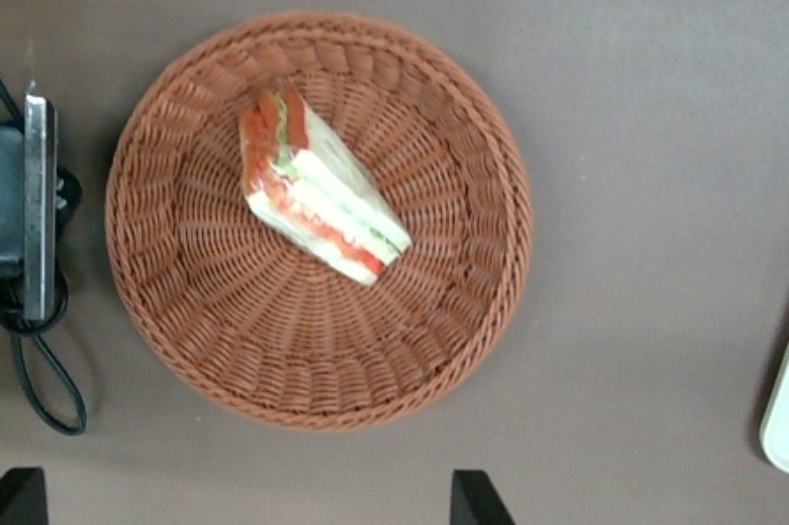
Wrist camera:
In reality, the round reddish-brown wicker basket is 29.3 cm wide.
The 3D distance between the sandwich at x=319, y=190 and the round reddish-brown wicker basket at x=197, y=301 comes to 18.7 cm.
Measured from the camera, the closer of the sandwich and the round reddish-brown wicker basket is the sandwich.
